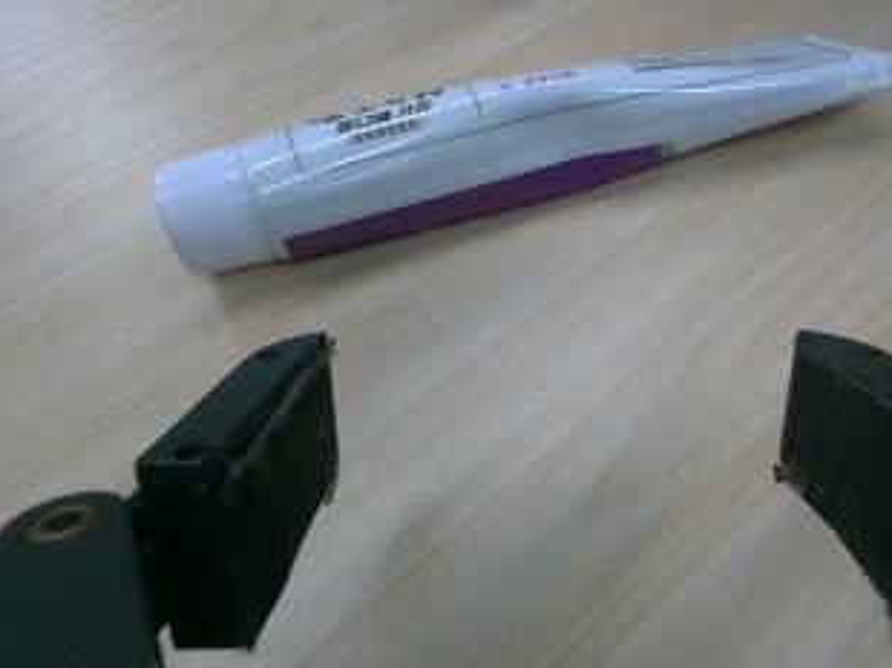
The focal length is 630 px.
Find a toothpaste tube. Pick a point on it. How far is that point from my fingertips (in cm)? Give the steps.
Where the fingertips would meet: at (565, 364), depth ≈ 11.4 cm
Toothpaste tube: at (507, 151), depth ≈ 15.3 cm
Ahead = object depth - fingertip depth = 15.3 - 11.4 = 3.9 cm
Right of the fingertips ≈ -1.1 cm
Down from the fingertips ≈ -4.9 cm
Distance = √(ahead² + right² + down²) = √(3.9² + (-1.1)² + (-4.9)²) = 6.4 cm
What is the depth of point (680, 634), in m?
0.116
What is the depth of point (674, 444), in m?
0.135
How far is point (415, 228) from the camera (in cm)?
16.0
